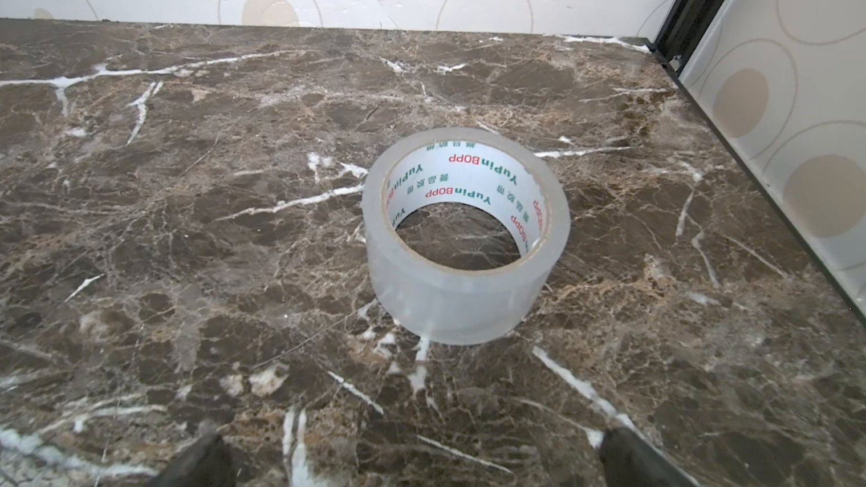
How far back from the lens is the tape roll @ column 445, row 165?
20.9 centimetres
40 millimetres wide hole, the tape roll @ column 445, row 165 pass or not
Nope
